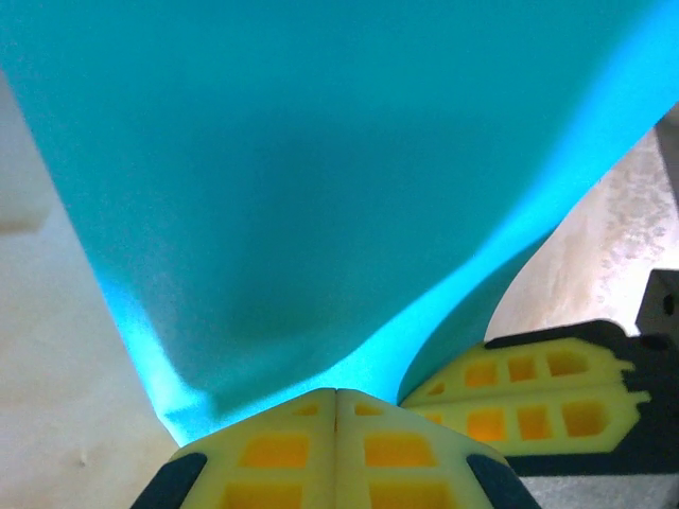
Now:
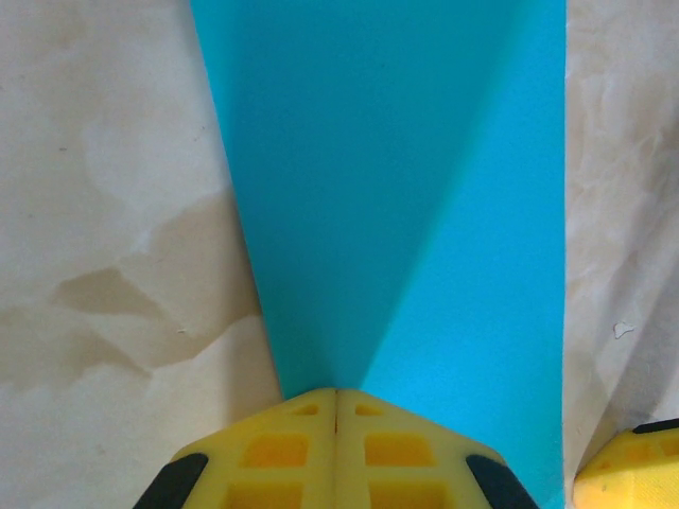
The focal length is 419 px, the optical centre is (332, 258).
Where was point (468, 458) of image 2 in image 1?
on the gripper
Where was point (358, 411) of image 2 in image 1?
on the gripper
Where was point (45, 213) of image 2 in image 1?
out of view
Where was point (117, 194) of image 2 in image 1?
out of view
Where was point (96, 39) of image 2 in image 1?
out of view
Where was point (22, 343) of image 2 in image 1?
out of view
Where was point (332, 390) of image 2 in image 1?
on the gripper
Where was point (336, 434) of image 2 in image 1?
on the gripper
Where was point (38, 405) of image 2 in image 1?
out of view
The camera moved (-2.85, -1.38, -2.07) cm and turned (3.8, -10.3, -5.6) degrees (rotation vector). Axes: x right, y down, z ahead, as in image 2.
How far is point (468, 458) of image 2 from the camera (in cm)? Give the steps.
In image 1: it moves with the camera, so can't triangulate
Depth ≈ 6.3 cm
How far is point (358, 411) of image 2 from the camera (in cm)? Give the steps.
In image 1: it moves with the camera, so can't triangulate
Depth ≈ 8.1 cm
